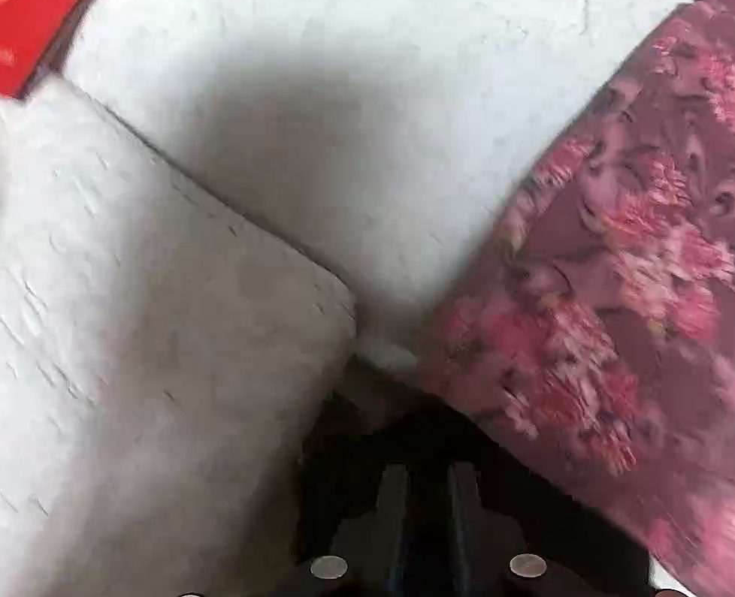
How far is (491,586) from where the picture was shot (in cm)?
6.9

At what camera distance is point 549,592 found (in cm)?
6.2

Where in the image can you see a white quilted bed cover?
(346,72)

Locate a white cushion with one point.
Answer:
(83,372)

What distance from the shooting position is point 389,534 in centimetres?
8.6

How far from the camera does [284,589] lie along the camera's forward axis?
2.70 inches

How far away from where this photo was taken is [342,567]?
7.4cm
